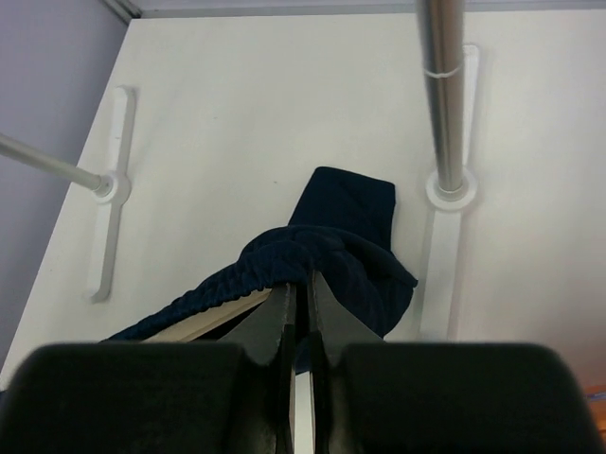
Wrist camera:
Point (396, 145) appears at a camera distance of 0.468 m.
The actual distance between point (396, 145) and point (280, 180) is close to 0.160 m.
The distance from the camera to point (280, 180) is 0.511 m.
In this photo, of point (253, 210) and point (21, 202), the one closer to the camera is point (253, 210).
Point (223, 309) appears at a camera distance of 0.147 m.
